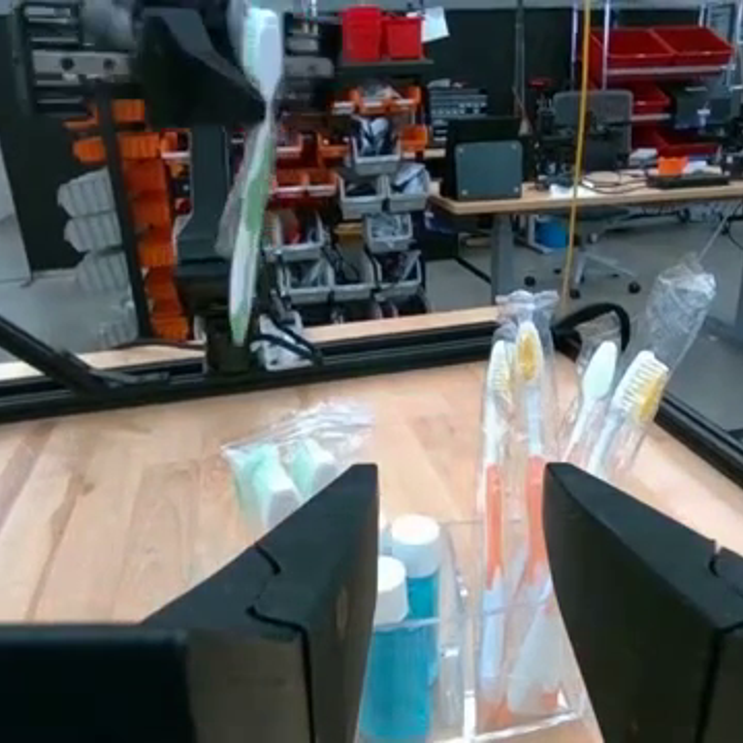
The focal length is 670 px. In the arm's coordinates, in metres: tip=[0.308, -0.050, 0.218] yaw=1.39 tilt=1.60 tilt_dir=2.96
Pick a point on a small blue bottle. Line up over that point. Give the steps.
Small blue bottle: at (399, 692)
Going straight down, the gripper lands: below the image
Offset right in the image ≈ -0.021 m
Offset up in the image ≈ 0.135 m
Image right, in the arm's axes = (cos(yaw), sin(yaw)) = (cos(1.39), sin(1.39)) = (0.180, 0.984)
Image up, in the arm's axes = (-sin(yaw), cos(yaw)) = (-0.984, 0.180)
Move = offset right × image right + offset up × image up = -0.021 × (0.180, 0.984) + 0.135 × (-0.984, 0.180) = (-0.137, 0.004) m
New position = tip + move = (0.308, -0.050) + (-0.137, 0.004) = (0.171, -0.046) m
Distance to move = √((-0.137)² + 0.004²) = 0.137 m
Lined up to begin with (within 0.02 m)? 0.137 ≥ 0.02, so no
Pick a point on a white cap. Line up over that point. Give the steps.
White cap: at (417, 533)
Going straight down, the gripper lands: below the image
Offset right in the image ≈ -0.008 m
Offset up in the image ≈ 0.167 m
Image right, in the arm's axes = (cos(yaw), sin(yaw)) = (cos(1.39), sin(1.39)) = (0.180, 0.984)
Image up, in the arm's axes = (-sin(yaw), cos(yaw)) = (-0.984, 0.180)
Move = offset right × image right + offset up × image up = -0.008 × (0.180, 0.984) + 0.167 × (-0.984, 0.180) = (-0.166, 0.022) m
New position = tip + move = (0.308, -0.050) + (-0.166, 0.022) = (0.142, -0.028) m
Distance to move = √((-0.166)² + 0.022²) = 0.167 m
Lined up to begin with (within 0.02 m)? 0.167 ≥ 0.02, so no
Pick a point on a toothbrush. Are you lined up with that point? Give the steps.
Toothbrush: at (500, 360)
Going straight down, the gripper lands: below the image
Offset right in the image ≈ 0.039 m
Offset up in the image ≈ 0.229 m
Image right, in the arm's axes = (cos(yaw), sin(yaw)) = (cos(1.39), sin(1.39)) = (0.180, 0.984)
Image up, in the arm's axes = (-sin(yaw), cos(yaw)) = (-0.984, 0.180)
Move = offset right × image right + offset up × image up = 0.039 × (0.180, 0.984) + 0.229 × (-0.984, 0.180) = (-0.218, 0.080) m
New position = tip + move = (0.308, -0.050) + (-0.218, 0.080) = (0.090, 0.030) m
Distance to move = √((-0.218)² + 0.080²) = 0.232 m
Lined up (within 0.02 m)? 0.232 ≥ 0.02, so no
